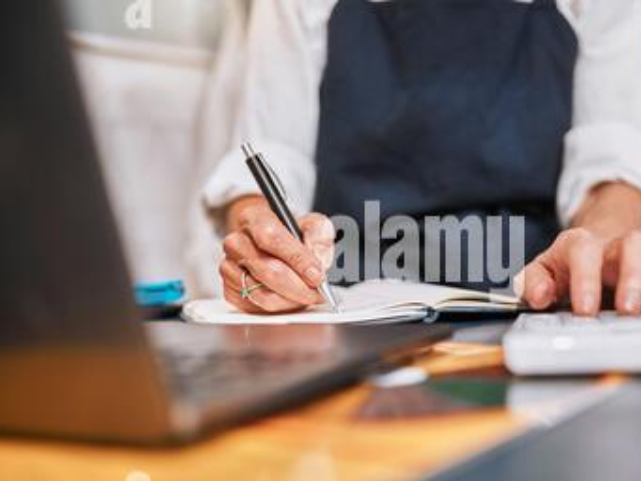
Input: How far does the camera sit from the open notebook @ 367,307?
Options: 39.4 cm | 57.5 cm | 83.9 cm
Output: 83.9 cm
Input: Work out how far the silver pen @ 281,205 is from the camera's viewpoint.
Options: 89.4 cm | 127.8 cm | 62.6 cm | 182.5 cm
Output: 89.4 cm
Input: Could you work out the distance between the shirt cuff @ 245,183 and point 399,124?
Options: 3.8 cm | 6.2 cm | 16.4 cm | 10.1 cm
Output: 16.4 cm
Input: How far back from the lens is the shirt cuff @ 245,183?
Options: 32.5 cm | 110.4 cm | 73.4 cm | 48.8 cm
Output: 110.4 cm
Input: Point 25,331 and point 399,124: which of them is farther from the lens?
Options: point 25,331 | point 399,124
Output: point 399,124
